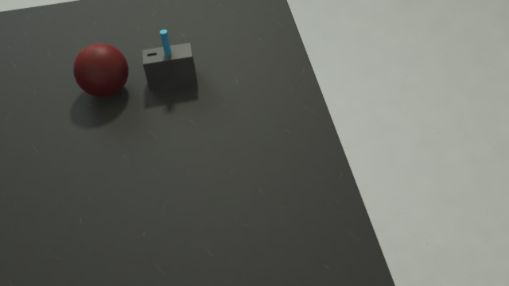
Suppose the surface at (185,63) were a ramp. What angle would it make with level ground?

roughly 90 deg

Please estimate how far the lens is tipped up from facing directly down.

roughly 45 deg

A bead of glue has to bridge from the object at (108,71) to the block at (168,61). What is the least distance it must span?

roughly 0.021 meters

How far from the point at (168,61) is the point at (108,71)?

roughly 0.073 meters

